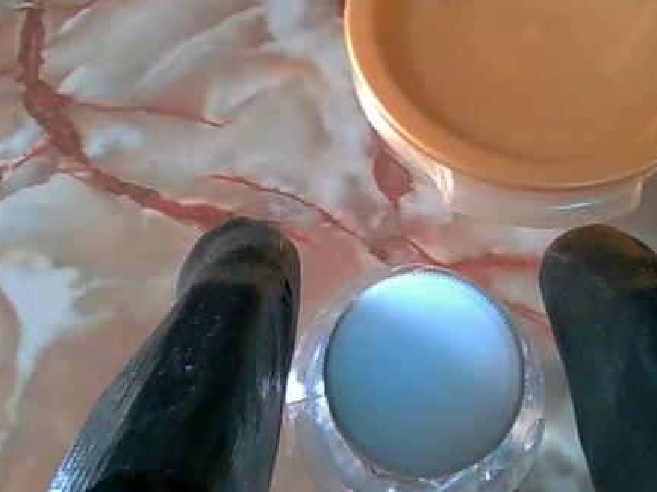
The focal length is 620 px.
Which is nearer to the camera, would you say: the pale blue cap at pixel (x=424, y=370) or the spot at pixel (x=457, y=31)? It looks like the pale blue cap at pixel (x=424, y=370) is nearer.
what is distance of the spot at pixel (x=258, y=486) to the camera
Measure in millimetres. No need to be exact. Maybe 82 mm.
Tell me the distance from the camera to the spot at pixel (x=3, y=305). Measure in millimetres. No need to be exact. 246 mm.
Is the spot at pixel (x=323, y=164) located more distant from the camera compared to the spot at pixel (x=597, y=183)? yes
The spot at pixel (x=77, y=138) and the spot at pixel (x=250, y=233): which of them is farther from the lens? The spot at pixel (x=77, y=138) sits farther back.
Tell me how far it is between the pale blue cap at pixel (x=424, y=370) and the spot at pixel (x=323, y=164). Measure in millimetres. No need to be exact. I'd say 176 mm.
